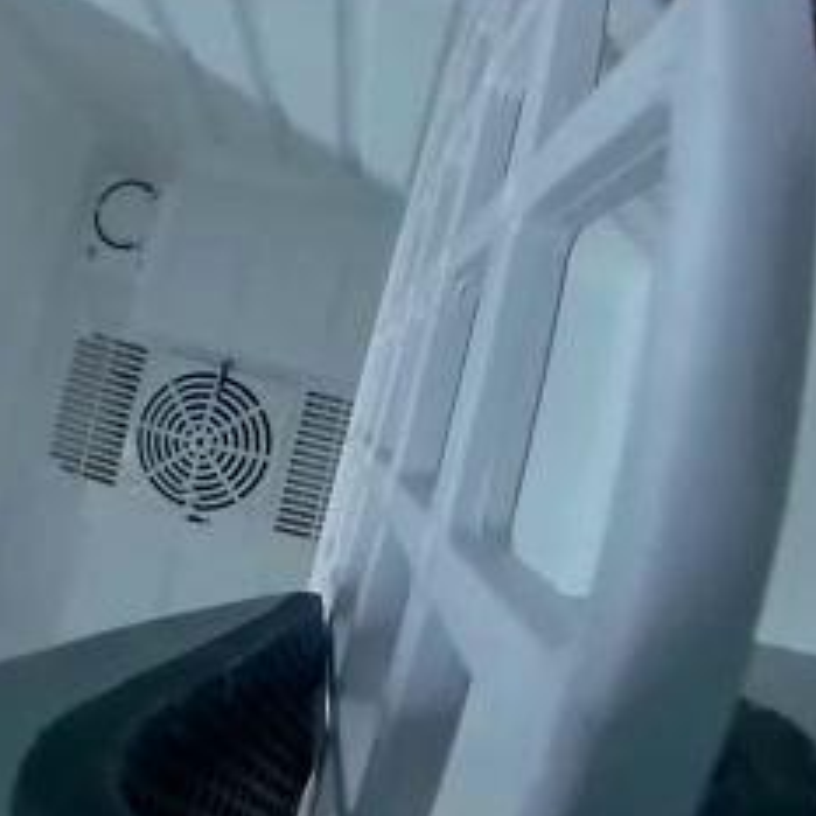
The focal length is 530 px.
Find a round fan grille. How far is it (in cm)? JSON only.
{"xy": [204, 432], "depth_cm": 29.5}
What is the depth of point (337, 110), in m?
0.235
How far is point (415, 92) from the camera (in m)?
0.209
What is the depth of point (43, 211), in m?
0.273
